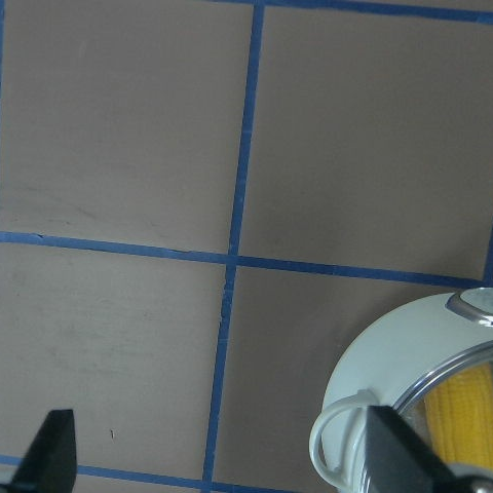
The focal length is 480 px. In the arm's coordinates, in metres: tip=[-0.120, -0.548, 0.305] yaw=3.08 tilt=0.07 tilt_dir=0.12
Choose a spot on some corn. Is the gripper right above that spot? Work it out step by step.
Corn: at (460, 406)
Where the gripper would land: (214, 270)
Error right in the picture ~ 0.191 m
Error up in the picture ~ -0.091 m
Picture right, in the arm's axes = (cos(yaw), sin(yaw)) = (cos(3.08), sin(3.08)) = (-0.998, 0.062)
Picture up, in the arm's axes = (-sin(yaw), cos(yaw)) = (-0.062, -0.998)
Move = error right * picture right + error up * picture up = 0.191 * (-0.998, 0.062) + (-0.091) * (-0.062, -0.998) = (-0.185, 0.103) m
Goal = tip + move = (-0.120, -0.548) + (-0.185, 0.103) = (-0.305, -0.445) m
Distance to move = sqrt((-0.185)**2 + 0.103**2) = 0.212 m
Lined up (within 0.02 m)? 0.212 >= 0.02, so no
